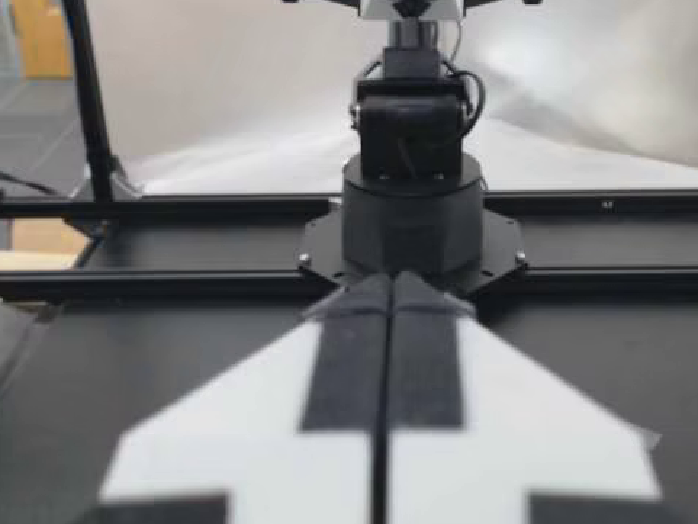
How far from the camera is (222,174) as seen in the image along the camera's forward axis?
1.035 metres

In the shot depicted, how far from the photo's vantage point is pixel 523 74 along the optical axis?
3.545 feet

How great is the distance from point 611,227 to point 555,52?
0.246 meters

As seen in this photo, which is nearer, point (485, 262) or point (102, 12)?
point (485, 262)

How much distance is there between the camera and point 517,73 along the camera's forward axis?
1081 millimetres

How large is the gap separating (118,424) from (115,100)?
1.507ft

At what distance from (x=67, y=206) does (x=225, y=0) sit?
0.268m

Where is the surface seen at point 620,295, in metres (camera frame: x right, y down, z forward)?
(0.233, 0.029, 0.787)

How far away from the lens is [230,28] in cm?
98.4

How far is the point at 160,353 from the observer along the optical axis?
2.404ft

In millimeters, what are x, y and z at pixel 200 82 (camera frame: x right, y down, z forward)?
(-158, -192, 1006)

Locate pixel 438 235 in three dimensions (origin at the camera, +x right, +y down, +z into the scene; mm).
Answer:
(72, -21, 739)

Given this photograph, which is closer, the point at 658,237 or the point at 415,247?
the point at 415,247

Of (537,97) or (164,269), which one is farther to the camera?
(537,97)

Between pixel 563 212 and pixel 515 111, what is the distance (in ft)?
0.639

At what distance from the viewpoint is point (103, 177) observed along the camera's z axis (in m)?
0.981

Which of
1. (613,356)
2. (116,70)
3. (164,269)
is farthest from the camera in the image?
(116,70)

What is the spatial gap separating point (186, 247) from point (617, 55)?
0.525 metres

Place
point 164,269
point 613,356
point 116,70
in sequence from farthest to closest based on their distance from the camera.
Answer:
point 116,70, point 164,269, point 613,356

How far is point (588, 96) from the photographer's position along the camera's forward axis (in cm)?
107.1

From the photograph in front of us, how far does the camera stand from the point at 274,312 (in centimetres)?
78.8

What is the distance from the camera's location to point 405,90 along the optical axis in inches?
27.91

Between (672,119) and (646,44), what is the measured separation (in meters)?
0.092
